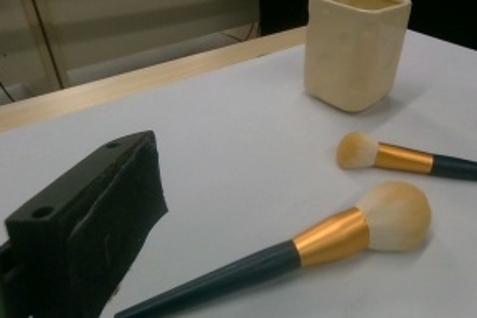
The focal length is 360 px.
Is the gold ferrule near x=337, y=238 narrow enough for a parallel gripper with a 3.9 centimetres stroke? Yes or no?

yes

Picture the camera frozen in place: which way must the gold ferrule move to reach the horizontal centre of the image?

left

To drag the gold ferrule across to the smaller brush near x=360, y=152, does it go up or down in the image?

up

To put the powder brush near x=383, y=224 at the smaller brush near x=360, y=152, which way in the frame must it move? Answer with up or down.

up

